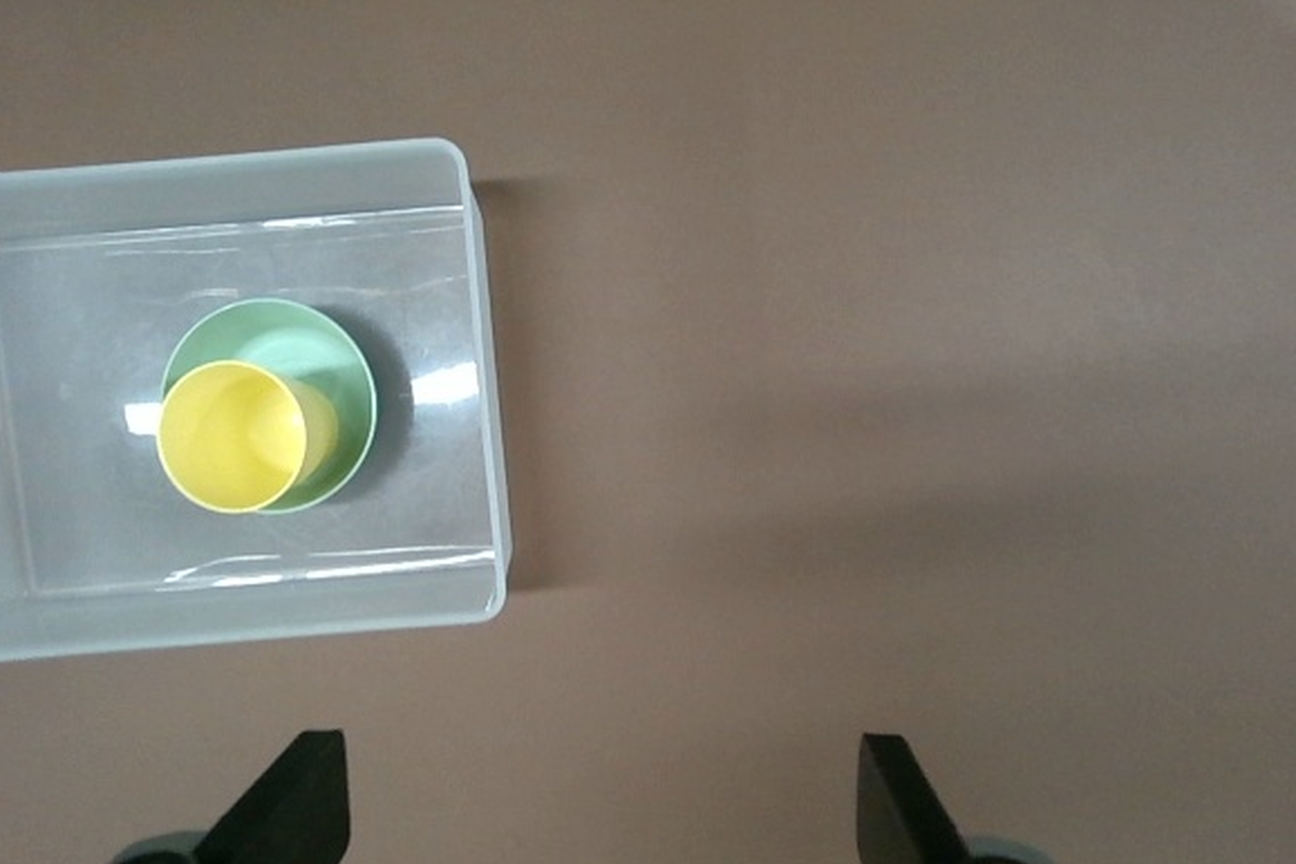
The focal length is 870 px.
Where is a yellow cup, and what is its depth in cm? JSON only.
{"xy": [245, 430], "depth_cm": 49.6}
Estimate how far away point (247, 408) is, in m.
0.493
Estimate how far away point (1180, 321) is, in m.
0.538
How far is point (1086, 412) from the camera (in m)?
0.540
